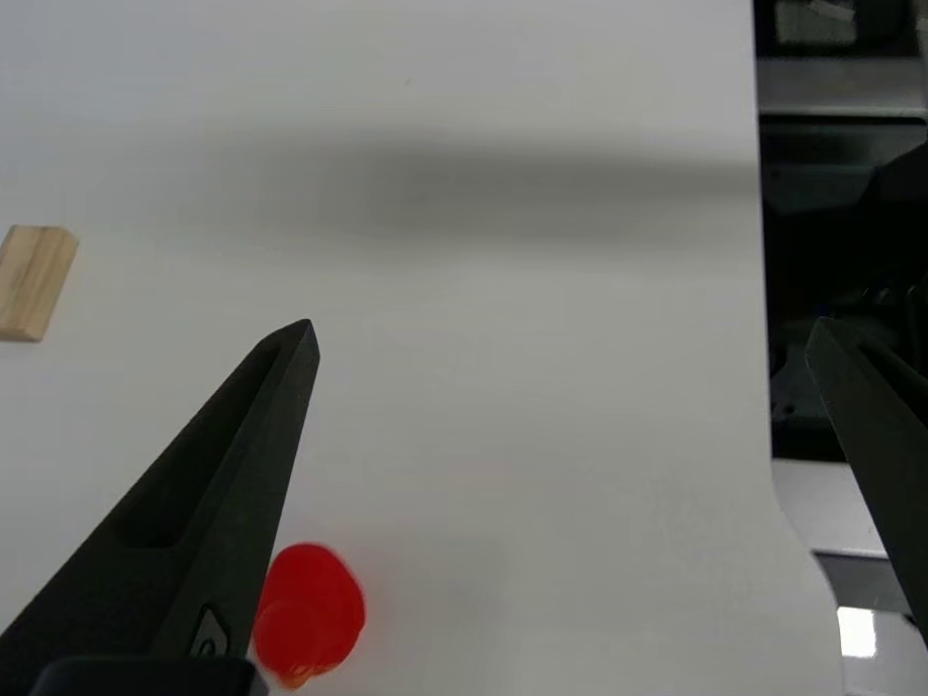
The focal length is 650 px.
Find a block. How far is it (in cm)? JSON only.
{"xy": [11, 313], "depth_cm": 32.2}
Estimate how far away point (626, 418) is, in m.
0.290
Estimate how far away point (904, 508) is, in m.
0.092
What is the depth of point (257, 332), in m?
0.322
